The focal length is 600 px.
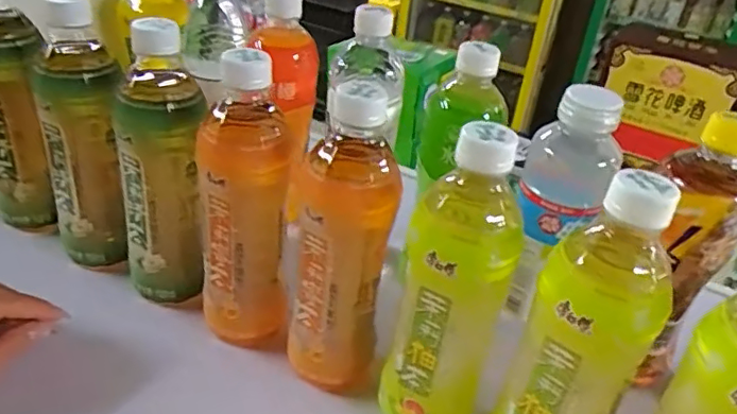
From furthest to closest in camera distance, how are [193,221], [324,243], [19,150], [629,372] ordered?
[19,150], [193,221], [324,243], [629,372]

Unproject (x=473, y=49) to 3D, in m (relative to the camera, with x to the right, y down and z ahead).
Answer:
(0.076, -0.115, 0.438)

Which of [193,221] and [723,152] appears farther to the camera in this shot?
[193,221]

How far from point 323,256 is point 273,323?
113 mm

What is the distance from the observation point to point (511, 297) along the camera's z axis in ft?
1.58

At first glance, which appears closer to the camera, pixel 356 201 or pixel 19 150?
pixel 356 201

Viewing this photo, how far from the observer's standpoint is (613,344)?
300 millimetres

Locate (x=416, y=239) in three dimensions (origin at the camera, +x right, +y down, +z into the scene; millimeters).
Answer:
(27, 18, 338)

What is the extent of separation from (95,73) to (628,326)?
1.256ft

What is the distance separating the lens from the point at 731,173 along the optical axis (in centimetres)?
38.8

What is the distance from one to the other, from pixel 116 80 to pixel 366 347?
26.3 centimetres

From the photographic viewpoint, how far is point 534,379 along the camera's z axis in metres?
0.33

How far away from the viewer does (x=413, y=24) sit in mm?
2768

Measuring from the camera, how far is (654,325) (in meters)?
0.29

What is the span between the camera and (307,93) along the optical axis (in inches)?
20.66

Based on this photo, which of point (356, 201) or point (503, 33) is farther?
point (503, 33)

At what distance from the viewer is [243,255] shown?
0.41m

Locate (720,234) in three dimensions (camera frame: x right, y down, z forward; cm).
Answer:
(22.3, 1.7, 38.1)

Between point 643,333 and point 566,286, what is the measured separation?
0.04 metres

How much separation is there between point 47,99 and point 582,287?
0.38 m

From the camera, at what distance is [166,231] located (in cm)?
45.2

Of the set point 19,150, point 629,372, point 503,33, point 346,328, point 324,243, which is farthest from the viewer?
point 503,33

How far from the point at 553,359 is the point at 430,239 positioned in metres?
0.09
